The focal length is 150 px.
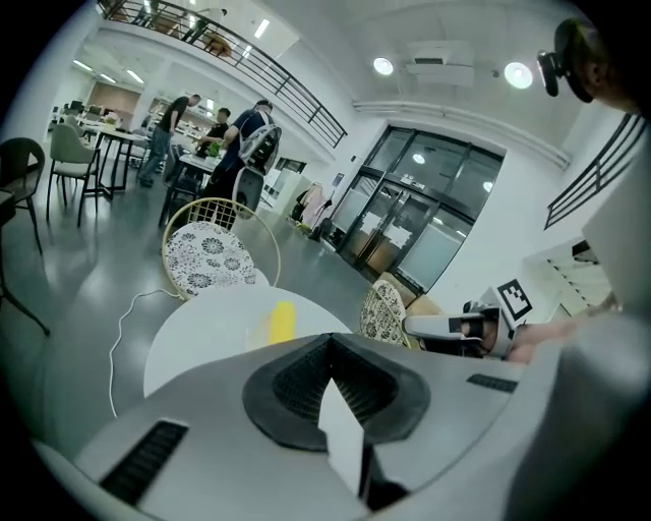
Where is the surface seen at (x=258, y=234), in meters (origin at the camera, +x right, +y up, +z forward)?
(-1.276, 0.468, 2.690)

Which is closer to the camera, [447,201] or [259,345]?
[259,345]

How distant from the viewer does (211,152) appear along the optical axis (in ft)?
4.988

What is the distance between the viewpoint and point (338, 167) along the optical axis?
4751 mm

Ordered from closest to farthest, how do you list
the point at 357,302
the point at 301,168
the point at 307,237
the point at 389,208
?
1. the point at 357,302
2. the point at 389,208
3. the point at 307,237
4. the point at 301,168

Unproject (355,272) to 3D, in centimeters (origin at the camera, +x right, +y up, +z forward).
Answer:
(71.7, -32.4, 395.6)

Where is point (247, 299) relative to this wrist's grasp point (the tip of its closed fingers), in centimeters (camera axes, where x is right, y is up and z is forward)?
(-20.9, -4.7, 24.5)

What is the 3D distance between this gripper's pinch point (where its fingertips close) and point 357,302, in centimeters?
261.6

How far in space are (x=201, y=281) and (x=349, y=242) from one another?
4.205 m

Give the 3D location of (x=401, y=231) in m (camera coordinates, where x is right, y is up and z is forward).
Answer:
(1.870, 0.723, 3.683)

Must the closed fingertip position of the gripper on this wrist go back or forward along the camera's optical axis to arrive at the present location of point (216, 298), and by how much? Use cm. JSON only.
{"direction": "forward", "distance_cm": 18.5}

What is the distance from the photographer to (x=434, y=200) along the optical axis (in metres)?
3.260

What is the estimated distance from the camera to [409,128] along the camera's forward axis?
12.245ft

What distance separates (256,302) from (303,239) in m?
3.848

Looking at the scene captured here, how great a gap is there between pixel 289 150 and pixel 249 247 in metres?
4.805

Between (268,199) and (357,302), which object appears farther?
(268,199)

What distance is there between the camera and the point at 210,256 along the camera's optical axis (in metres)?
0.586

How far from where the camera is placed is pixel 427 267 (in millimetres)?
3188

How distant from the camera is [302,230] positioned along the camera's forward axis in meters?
4.564

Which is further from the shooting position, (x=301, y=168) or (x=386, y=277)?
(x=301, y=168)

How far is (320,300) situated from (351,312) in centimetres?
51.5

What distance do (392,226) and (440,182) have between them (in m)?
1.763

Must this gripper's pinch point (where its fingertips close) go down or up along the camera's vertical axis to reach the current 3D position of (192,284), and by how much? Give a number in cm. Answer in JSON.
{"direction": "down", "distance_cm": 3.5}

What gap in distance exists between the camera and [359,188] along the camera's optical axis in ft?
15.217

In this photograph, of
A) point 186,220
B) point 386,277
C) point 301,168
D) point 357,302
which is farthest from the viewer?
point 301,168

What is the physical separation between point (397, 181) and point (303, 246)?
3.155m

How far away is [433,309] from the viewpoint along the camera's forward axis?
2173mm
